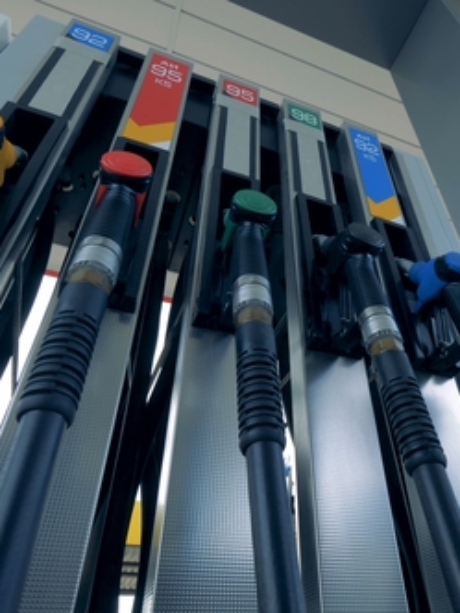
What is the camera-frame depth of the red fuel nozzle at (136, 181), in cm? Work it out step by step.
Edge pixels: (150, 163), (134, 221)
Actual size across the line of sight ≈ 6.5 cm
Size in the image = √((150 − 134)² + (221 − 163)²) = 60 px
Focal length ≈ 480 px
Depth = focal length × actual size ÷ size in the image = 480 × 6.5 ÷ 60 = 52.0 cm
